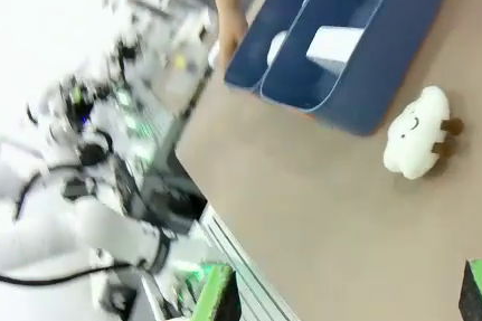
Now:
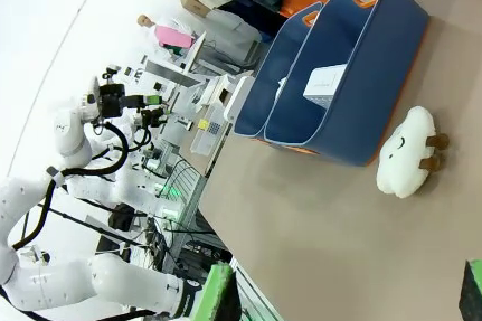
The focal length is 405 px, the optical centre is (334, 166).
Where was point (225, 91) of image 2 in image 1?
[205, 30]
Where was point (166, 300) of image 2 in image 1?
[142, 250]
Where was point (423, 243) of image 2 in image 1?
[429, 227]
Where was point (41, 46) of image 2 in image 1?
out of view
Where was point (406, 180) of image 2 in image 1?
[417, 163]
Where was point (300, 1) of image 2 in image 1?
out of view
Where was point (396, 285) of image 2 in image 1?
[398, 267]
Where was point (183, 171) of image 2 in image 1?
[156, 109]
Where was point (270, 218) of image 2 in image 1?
[258, 176]
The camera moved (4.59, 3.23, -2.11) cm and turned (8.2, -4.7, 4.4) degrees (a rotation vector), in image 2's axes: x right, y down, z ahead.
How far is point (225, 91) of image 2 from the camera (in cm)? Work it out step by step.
In image 1: (205, 30)
Lens distortion: too large to triangulate
Depth ≈ 219.8 cm
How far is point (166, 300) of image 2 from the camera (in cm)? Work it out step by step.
In image 1: (142, 250)
Lens distortion: too large to triangulate
Depth ≈ 95.6 cm
